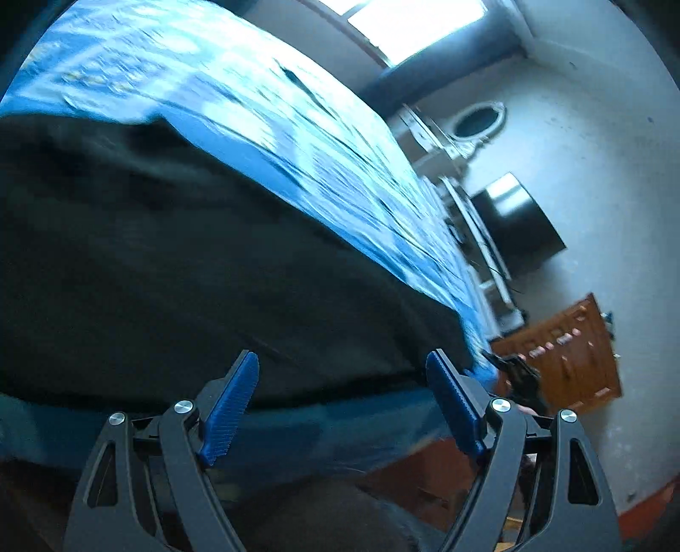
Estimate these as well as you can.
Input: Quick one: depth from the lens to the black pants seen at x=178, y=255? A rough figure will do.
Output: 158 millimeters
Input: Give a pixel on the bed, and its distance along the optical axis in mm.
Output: x=264, y=127, 343 millimeters
